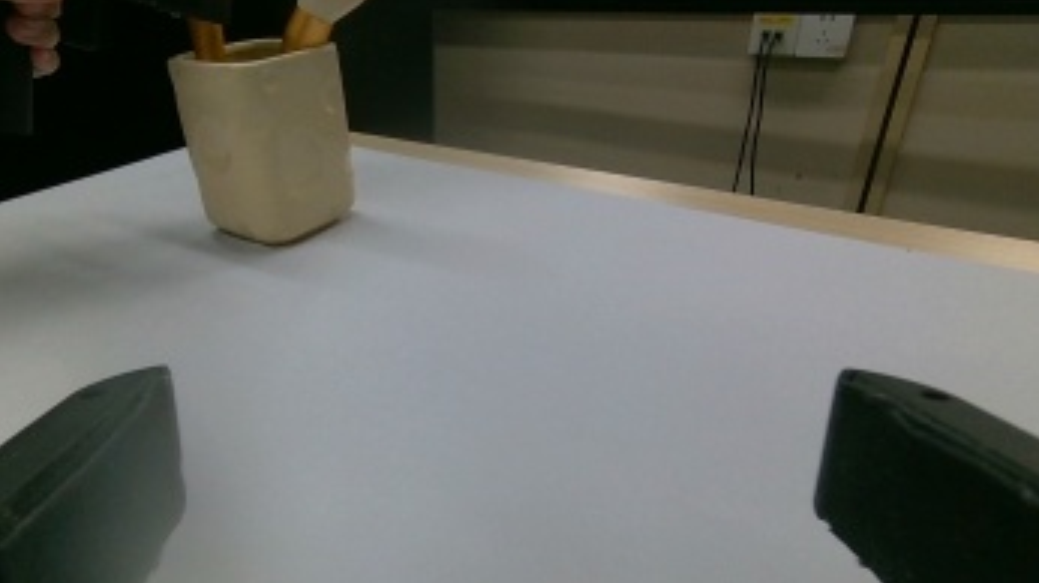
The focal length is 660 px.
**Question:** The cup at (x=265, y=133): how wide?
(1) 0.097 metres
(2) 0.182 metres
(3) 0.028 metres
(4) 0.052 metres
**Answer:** 1

